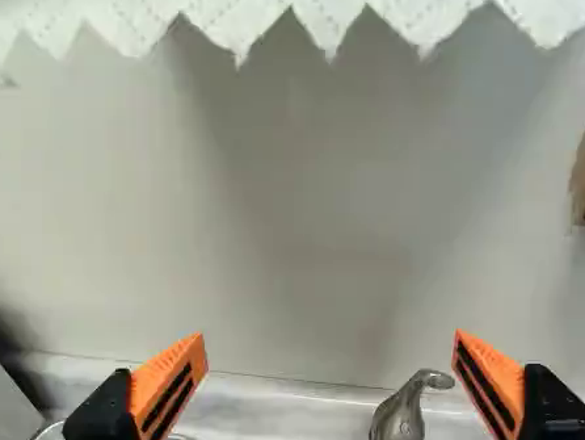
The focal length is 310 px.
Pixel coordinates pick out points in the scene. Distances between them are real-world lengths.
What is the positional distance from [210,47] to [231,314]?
265 mm

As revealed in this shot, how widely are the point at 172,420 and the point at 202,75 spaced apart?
0.24 meters

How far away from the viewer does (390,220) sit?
0.929ft

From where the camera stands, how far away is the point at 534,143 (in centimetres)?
23.3

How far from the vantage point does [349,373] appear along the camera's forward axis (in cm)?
37.2

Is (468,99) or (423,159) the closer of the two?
(468,99)

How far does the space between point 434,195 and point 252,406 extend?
0.35m

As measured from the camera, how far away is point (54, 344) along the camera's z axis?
476mm

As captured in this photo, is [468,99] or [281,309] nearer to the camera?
[468,99]

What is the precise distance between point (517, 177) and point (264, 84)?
21.6 centimetres

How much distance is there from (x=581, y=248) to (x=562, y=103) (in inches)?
5.14

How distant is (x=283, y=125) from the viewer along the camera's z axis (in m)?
0.27

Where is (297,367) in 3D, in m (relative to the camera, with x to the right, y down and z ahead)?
(0.005, 0.192, 0.387)

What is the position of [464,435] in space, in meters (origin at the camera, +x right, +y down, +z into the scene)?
(0.213, 0.266, 0.334)

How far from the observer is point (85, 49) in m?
0.29

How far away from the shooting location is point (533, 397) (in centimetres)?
9.9

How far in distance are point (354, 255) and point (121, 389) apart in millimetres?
228

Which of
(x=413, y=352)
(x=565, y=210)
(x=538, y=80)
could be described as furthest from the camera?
(x=413, y=352)

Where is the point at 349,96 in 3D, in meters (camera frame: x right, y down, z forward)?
(0.045, -0.093, 0.254)

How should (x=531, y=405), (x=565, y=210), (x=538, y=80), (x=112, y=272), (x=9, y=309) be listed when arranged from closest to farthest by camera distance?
1. (x=531, y=405)
2. (x=538, y=80)
3. (x=565, y=210)
4. (x=112, y=272)
5. (x=9, y=309)

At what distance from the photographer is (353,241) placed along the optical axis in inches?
11.81

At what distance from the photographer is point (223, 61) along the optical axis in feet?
0.88

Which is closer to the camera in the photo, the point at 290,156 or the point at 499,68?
the point at 499,68
